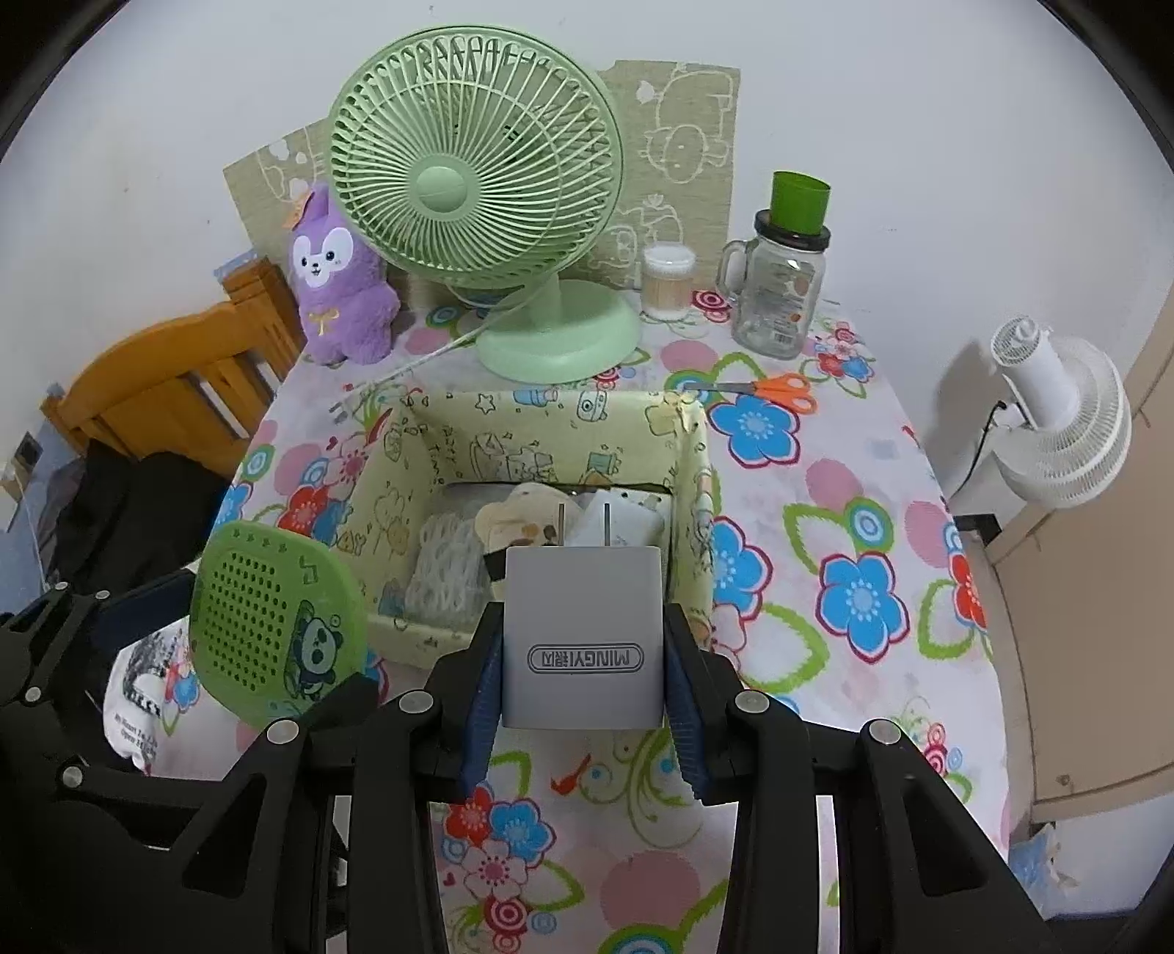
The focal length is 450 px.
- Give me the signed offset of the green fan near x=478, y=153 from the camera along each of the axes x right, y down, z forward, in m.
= [-0.062, -0.207, 0.204]
